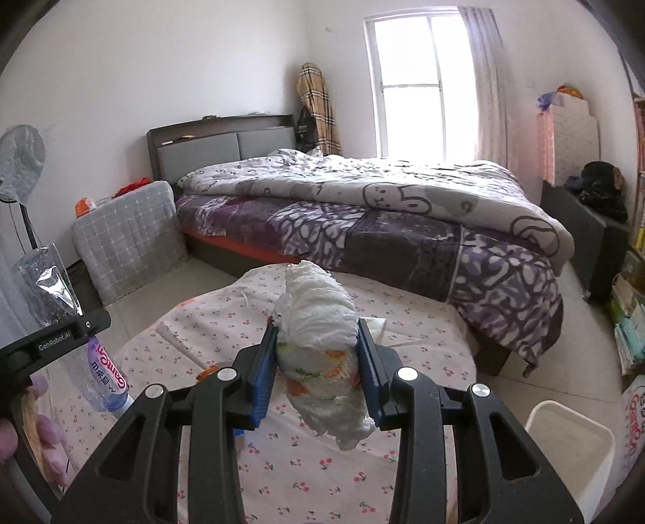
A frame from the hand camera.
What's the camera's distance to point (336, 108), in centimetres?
249.1 centimetres.
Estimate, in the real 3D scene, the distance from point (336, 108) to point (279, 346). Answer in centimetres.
306.1 centimetres.
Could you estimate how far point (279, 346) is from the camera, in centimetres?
10.3 centimetres.
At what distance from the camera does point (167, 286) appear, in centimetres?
118.1 centimetres.
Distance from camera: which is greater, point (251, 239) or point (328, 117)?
Point (328, 117).
